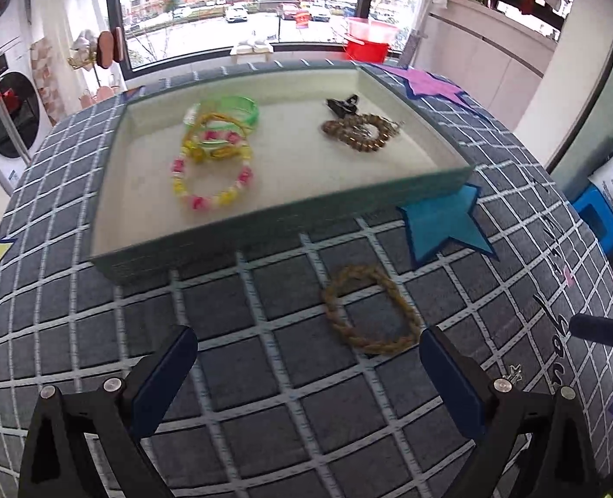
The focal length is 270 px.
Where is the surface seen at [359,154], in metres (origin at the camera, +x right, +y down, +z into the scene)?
(0.047, -0.084, 0.224)

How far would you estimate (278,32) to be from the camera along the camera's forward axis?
147.1cm

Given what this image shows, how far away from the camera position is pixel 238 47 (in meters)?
1.336

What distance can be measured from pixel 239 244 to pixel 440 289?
0.133 meters

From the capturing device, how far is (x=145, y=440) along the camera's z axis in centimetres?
9.6

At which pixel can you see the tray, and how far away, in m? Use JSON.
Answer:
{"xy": [262, 225], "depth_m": 0.151}

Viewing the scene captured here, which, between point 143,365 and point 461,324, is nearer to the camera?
point 143,365

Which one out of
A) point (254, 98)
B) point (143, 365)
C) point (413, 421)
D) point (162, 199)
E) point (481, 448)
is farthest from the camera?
point (254, 98)

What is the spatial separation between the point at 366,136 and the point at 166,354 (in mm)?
223

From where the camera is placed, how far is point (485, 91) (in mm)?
1177

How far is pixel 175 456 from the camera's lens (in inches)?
3.73

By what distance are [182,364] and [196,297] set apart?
0.201ft

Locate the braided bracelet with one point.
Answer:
(370, 309)

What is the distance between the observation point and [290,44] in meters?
1.514

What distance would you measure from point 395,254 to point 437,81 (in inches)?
17.30

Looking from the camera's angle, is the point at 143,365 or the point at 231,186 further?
the point at 231,186

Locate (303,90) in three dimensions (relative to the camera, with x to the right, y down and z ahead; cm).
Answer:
(-0.4, -18.9, 27.9)

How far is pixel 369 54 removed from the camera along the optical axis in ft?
4.712

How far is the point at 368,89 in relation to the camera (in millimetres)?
288
